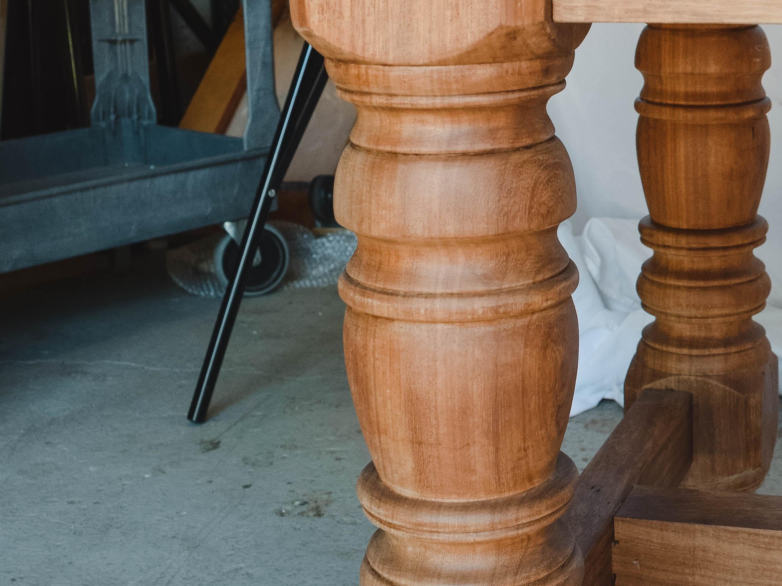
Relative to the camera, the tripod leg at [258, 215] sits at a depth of 2.176 meters.
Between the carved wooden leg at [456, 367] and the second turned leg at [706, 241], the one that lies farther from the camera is the second turned leg.
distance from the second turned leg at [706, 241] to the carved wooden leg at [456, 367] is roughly 0.594 meters
